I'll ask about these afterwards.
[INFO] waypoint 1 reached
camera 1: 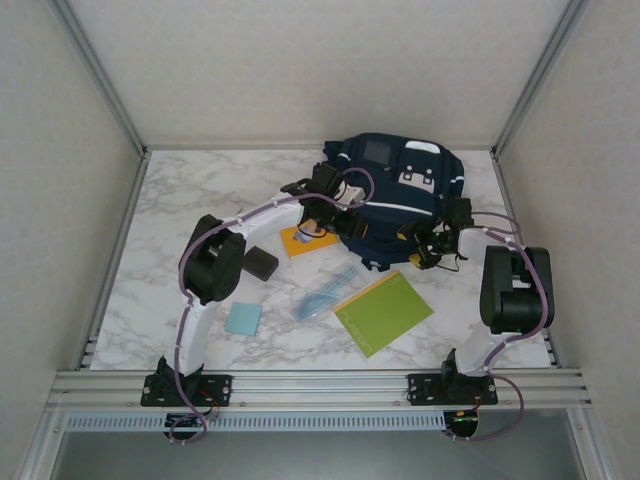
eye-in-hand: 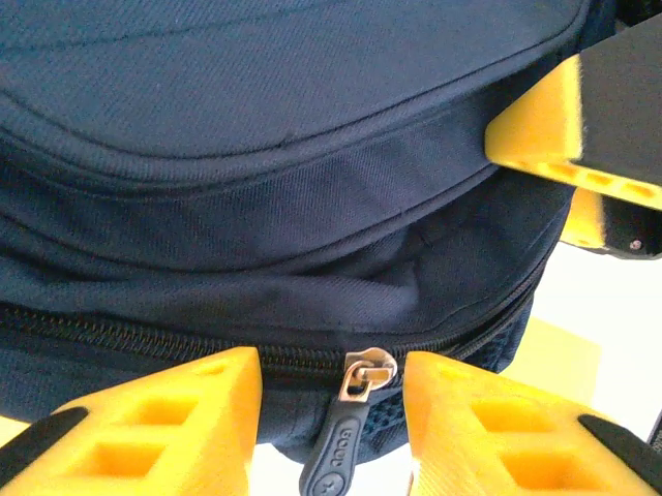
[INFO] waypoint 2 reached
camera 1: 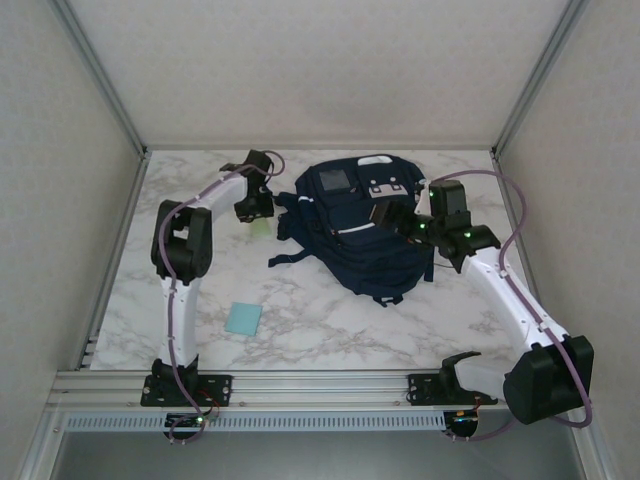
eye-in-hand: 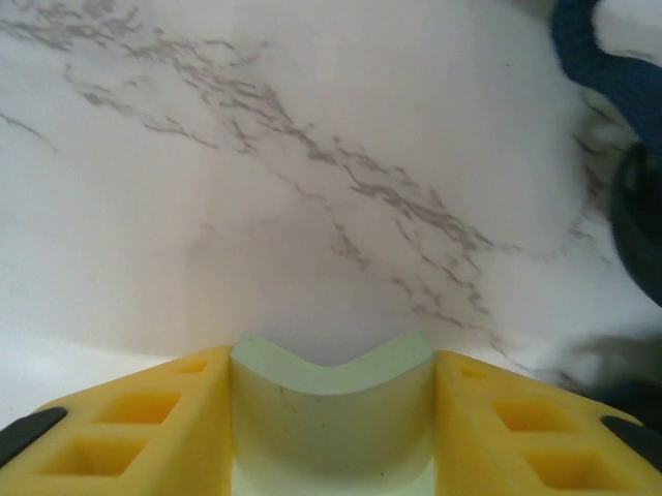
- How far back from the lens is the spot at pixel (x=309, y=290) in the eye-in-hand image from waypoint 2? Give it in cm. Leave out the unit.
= 9.1
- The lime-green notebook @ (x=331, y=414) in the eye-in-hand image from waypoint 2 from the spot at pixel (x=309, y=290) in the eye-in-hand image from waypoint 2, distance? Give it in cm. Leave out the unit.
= 2.6
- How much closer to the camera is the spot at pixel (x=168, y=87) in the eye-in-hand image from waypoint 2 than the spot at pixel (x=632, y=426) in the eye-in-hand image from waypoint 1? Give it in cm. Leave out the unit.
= 25.7
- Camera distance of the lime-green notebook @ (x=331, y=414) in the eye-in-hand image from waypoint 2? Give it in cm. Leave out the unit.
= 7.9
